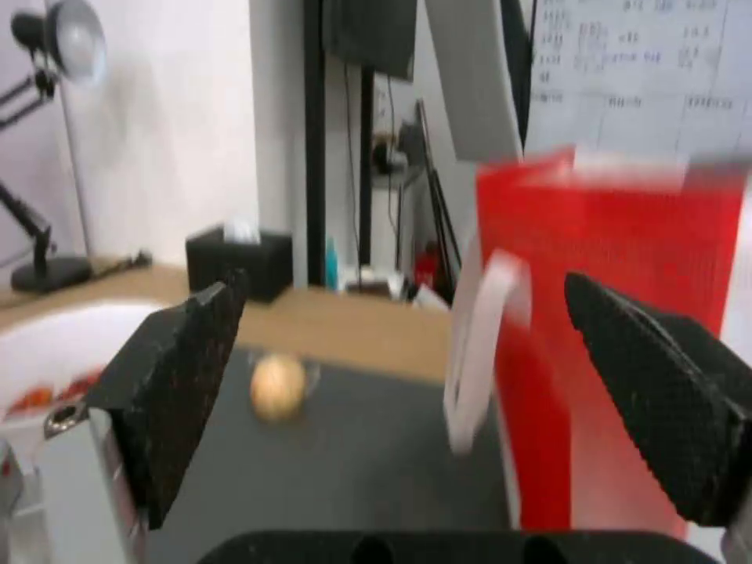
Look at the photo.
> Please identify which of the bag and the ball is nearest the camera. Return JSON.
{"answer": "bag"}
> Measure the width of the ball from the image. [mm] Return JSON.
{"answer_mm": 76}
